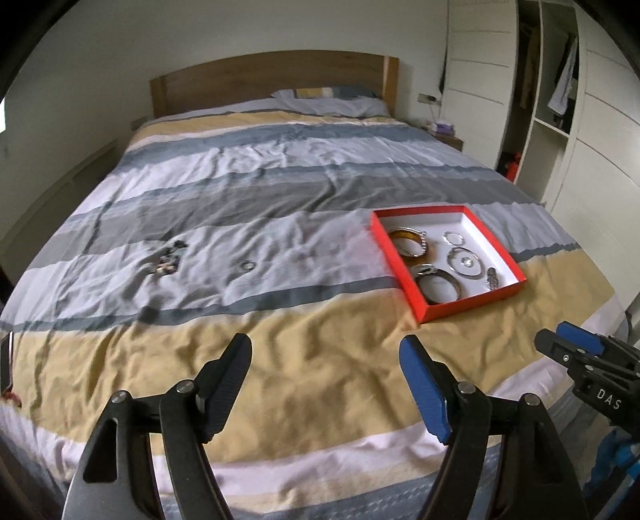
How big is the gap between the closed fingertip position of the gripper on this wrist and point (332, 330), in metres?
0.144

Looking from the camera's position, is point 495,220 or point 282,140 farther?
point 282,140

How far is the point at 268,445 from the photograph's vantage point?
0.174 meters

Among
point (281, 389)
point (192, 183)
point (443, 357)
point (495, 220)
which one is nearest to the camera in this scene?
point (281, 389)

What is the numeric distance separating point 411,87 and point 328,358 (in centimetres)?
217.8

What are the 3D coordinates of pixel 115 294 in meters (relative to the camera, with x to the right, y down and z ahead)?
(-0.336, 0.034, 0.286)

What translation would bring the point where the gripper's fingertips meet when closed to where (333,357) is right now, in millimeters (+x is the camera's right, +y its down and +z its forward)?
(8, 54, 119)

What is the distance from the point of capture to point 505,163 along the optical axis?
1.315 m

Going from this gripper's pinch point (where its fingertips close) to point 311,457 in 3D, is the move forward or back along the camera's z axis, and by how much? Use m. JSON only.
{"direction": "forward", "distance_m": 0.039}

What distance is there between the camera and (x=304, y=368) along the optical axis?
235 millimetres

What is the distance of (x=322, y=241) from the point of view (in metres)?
0.394

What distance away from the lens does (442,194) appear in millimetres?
529

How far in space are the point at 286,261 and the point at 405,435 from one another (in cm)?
27.6

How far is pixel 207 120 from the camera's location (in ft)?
3.607

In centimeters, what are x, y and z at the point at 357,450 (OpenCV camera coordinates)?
(2.7, 15.1, 17.0)

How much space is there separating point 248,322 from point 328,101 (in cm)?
157.2

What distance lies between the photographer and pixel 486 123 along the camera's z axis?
124.0 centimetres

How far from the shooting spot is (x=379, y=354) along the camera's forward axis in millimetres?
258

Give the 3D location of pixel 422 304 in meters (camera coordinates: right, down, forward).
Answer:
(0.116, 0.038, 0.276)

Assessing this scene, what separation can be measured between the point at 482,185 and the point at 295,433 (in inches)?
30.39

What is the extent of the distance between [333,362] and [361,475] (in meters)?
0.120

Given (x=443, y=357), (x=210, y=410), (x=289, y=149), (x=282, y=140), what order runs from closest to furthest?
(x=210, y=410)
(x=443, y=357)
(x=289, y=149)
(x=282, y=140)

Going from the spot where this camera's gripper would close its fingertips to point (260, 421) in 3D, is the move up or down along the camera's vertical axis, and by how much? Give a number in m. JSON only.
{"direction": "down", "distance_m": 0.099}

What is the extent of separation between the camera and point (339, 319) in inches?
11.10

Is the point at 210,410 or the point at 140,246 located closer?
the point at 210,410

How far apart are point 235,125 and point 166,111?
79.2cm

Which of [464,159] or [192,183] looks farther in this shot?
[464,159]
